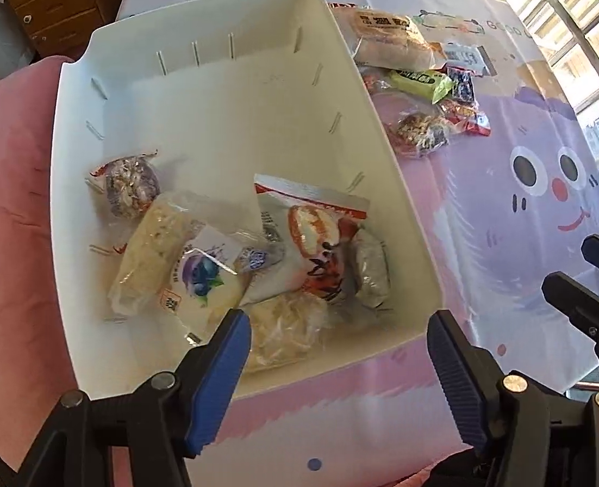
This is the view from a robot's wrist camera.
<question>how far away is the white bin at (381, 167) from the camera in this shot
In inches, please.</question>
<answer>about 9.1 in</answer>
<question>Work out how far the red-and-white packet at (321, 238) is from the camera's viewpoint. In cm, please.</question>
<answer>about 22.0 cm</answer>
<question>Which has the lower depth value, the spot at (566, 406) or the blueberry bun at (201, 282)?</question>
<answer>the spot at (566, 406)</answer>
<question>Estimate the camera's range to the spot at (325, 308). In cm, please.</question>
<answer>about 23.3 cm</answer>
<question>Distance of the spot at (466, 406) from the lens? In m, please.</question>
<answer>about 0.074 m</answer>
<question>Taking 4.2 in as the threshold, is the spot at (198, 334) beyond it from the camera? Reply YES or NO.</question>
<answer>YES</answer>
